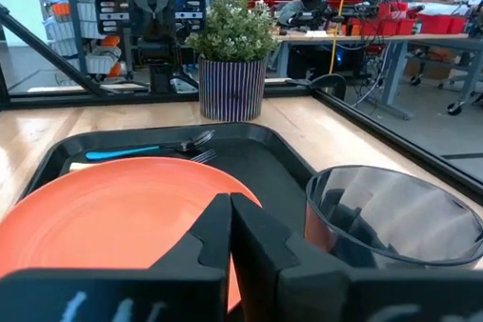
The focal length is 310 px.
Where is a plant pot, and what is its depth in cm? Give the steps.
Position in the image: (231, 88)
Endpoints: (199, 90), (263, 90)
Apparent size = 263 - 199 = 64 px
True size ≈ 12.0 cm
Distance = focal length × true size / apparent size = 310 × 12.0 / 64 = 58.1 cm
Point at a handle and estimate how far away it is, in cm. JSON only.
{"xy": [93, 155], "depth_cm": 45.7}
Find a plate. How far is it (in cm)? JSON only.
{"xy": [108, 216], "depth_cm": 32.7}
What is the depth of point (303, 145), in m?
0.492
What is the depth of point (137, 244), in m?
0.292
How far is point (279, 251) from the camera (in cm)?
6.4
